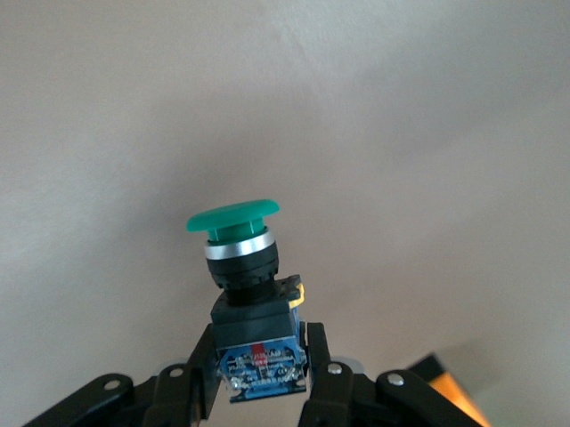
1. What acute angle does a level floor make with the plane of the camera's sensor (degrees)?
About 22°.
